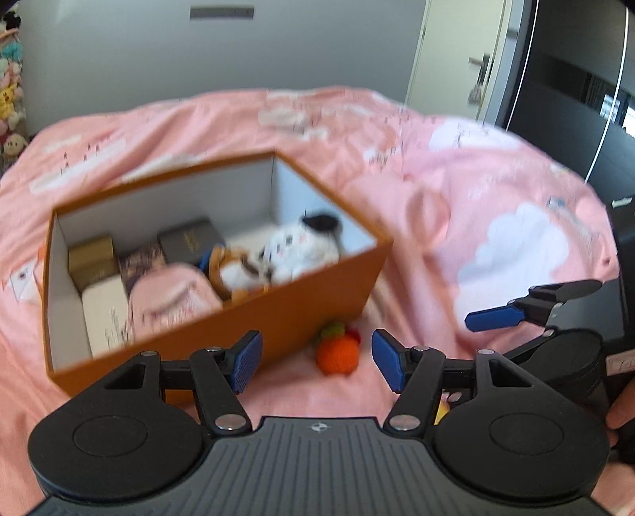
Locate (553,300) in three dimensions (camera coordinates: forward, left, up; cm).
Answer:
(16.3, -17.0, -2.5)

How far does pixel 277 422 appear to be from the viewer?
0.058m

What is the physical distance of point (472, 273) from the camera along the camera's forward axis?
11.74 inches

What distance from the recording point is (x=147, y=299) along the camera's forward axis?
0.776 ft

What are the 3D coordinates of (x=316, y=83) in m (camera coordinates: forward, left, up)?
(1.946, 0.012, 1.376)

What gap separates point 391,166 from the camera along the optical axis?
0.621 meters

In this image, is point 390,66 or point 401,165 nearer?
point 401,165

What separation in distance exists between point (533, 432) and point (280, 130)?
2.183 feet

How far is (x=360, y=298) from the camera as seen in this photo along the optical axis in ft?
0.986

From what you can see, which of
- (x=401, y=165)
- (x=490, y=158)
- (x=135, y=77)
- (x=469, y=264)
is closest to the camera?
(x=469, y=264)

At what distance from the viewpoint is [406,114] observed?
1.107 m

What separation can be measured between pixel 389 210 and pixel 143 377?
309 millimetres

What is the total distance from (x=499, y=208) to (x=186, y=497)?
1.199ft

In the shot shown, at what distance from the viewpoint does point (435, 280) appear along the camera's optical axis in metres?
0.316

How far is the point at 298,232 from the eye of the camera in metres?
0.310

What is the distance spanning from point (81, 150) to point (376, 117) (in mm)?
990

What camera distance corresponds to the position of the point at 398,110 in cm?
114.1

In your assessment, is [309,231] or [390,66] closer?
[309,231]

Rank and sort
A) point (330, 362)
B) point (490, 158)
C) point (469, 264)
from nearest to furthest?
point (330, 362) → point (469, 264) → point (490, 158)

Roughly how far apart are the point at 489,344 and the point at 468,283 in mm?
72

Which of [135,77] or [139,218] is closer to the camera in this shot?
[139,218]

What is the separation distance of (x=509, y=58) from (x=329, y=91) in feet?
4.789

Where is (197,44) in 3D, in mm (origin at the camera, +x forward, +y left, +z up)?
(1390, 774, 1419)
